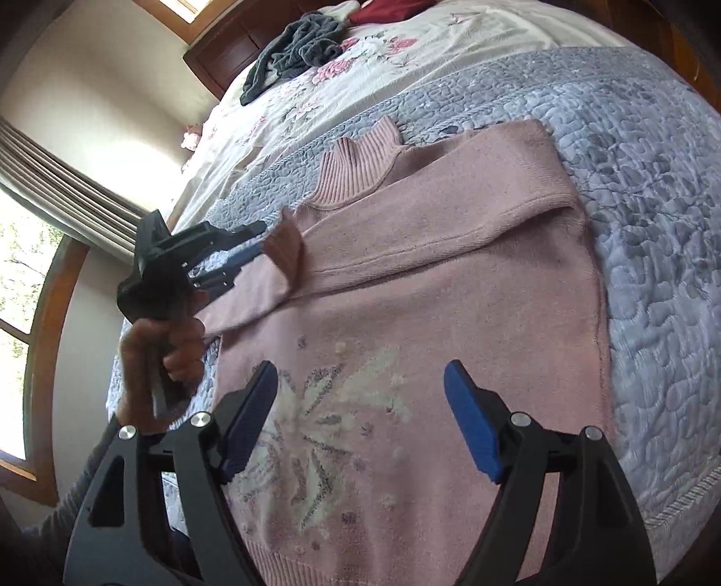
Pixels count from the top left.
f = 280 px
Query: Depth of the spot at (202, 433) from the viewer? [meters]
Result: 0.067
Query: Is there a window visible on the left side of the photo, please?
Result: Yes, there is.
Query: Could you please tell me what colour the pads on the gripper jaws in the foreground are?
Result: The pads on the gripper jaws are blue.
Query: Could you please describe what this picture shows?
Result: A hand-held gripper is grasping part of a knitted garment laid out on a bed in a room with a window, while another gripper's jaws appear in the foreground.
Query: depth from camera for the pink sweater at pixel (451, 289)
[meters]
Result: 0.226
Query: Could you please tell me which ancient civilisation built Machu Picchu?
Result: The Inca civilisation.
